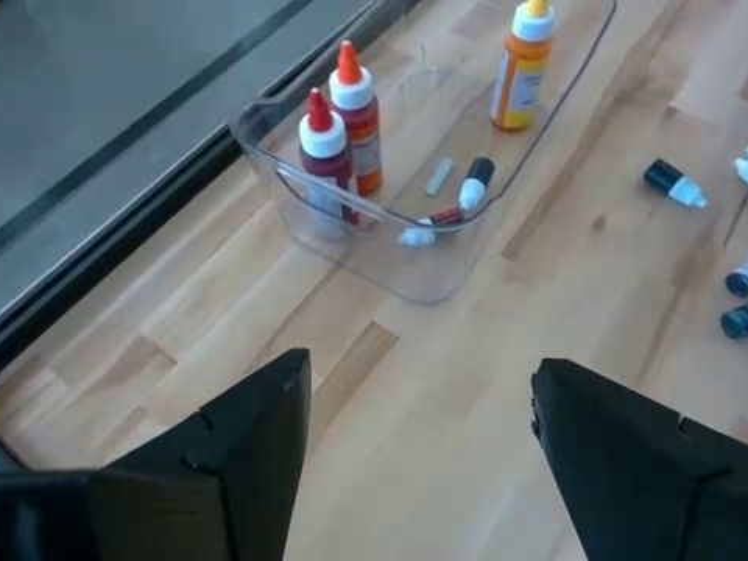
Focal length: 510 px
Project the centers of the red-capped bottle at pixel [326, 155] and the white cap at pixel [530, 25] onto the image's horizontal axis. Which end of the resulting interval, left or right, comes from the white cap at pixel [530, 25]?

right

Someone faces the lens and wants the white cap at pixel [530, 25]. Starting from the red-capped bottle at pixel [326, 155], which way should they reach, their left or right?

left

